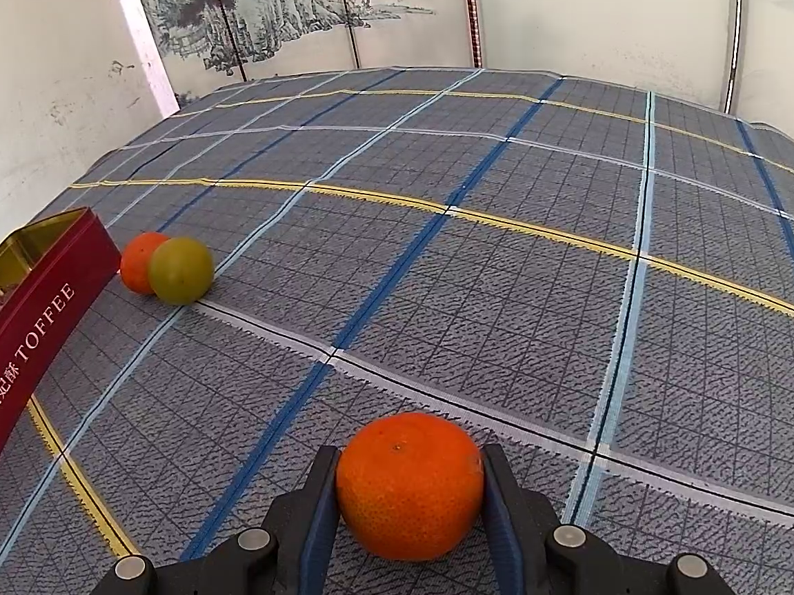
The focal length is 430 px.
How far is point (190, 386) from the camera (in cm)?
16.8
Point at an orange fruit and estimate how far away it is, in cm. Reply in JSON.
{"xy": [139, 260], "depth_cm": 20.1}
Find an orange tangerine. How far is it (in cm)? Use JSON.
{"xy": [410, 486], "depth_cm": 9.3}
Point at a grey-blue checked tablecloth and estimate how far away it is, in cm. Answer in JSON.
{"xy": [550, 295], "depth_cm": 17.3}
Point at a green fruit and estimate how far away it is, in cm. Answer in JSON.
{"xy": [181, 271], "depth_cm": 18.8}
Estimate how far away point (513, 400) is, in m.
0.14
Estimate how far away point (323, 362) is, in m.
0.17
